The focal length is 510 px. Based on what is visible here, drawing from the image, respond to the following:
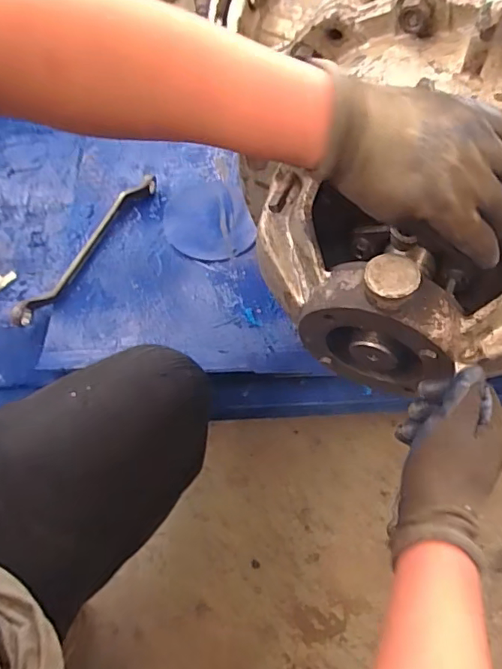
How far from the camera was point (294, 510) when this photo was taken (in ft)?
2.885

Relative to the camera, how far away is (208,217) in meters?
0.872

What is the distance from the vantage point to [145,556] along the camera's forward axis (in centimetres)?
87.9

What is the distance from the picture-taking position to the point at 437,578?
33.2 cm

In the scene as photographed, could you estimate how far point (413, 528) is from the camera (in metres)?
0.363

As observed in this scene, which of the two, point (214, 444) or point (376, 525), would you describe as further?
point (214, 444)

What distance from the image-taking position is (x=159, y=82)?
316 mm

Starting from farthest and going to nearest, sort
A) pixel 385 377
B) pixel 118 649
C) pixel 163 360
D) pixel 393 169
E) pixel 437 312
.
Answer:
pixel 118 649 > pixel 163 360 > pixel 385 377 > pixel 437 312 > pixel 393 169

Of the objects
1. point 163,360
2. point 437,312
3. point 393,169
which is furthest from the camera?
point 163,360

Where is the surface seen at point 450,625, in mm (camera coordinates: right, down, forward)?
(121, 176, 306)

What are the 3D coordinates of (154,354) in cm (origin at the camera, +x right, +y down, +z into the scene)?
(-11.3, 2.4, 62.9)

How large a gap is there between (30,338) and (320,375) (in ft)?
1.457

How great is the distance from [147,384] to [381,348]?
0.273 metres

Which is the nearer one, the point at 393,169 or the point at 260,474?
the point at 393,169

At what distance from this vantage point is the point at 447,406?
387mm

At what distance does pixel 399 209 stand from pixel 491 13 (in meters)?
0.160

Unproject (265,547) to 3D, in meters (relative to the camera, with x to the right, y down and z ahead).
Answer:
(0.026, 0.350, 0.856)

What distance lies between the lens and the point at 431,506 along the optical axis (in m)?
0.364

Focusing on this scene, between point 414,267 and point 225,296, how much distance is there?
45.0 centimetres

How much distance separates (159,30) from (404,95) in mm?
165

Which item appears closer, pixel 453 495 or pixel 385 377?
pixel 453 495

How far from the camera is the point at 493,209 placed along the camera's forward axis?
34.7cm

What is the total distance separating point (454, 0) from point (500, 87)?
88 mm
